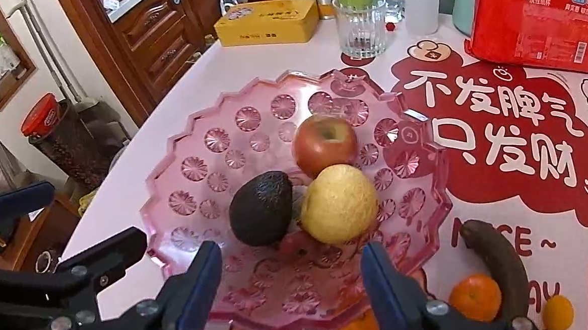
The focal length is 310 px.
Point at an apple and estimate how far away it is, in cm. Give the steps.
Position in the image: (324, 142)
Endpoints: (293, 154), (354, 131)
Span in the image = sqrt((354 - 293)**2 + (154 - 131)**2) = 65 px
Physical span ~ 6.3 cm
Depth = focal length * physical span / span in the image = 310 * 6.3 / 65 = 30.0 cm
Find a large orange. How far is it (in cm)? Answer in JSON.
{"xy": [475, 296], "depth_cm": 19.3}
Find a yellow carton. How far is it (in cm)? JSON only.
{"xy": [268, 21], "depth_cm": 50.0}
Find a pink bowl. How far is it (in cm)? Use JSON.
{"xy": [274, 296], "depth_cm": 22.3}
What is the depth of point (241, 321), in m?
0.188
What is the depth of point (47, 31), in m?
0.917
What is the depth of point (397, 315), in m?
0.075
